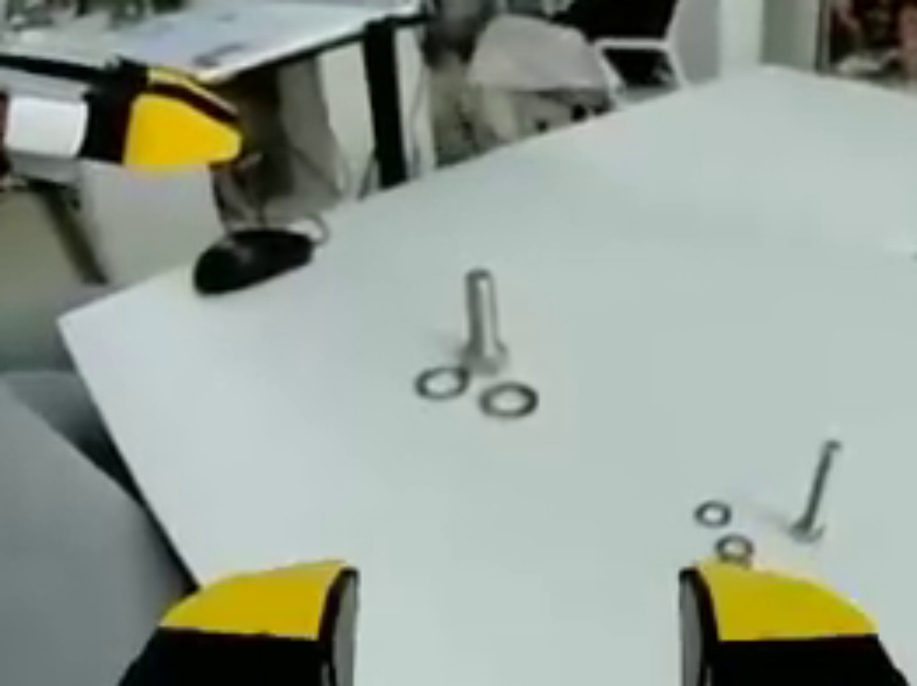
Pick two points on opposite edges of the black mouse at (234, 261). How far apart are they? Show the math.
Actual span ≈ 10.4 cm
Opposite edges: (195, 274), (305, 238)
Span in the image = √((305 − 195)² + (274 − 238)²) = 116 px
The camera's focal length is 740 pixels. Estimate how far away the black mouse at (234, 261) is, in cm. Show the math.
Distance from the camera = focal length × actual span ÷ span in the image = 740 × 10.4 ÷ 116 = 66.3 cm
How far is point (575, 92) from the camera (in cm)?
240.4
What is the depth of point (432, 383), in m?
0.472
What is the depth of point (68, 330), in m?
0.559
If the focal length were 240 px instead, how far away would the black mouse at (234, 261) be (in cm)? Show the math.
Distance from the camera = focal length × actual span ÷ span in the image = 240 × 10.4 ÷ 116 = 21.5 cm
